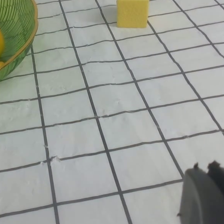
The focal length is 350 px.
I need to know which of the surface at (94, 173) and the surface at (197, 113) is farther from the camera.

surface at (197, 113)

i need the depth for the surface at (76, 114)
I need it in m. Number only.

0.315

Estimate the distance between the camera and the surface at (33, 159). I need it in m. Number only.

0.276

Work out how far the surface at (25, 127) is from the surface at (139, 193). I need it in m. Number only.

0.117

Which is farther out, the surface at (139, 193) or the surface at (25, 127)?

surface at (25, 127)

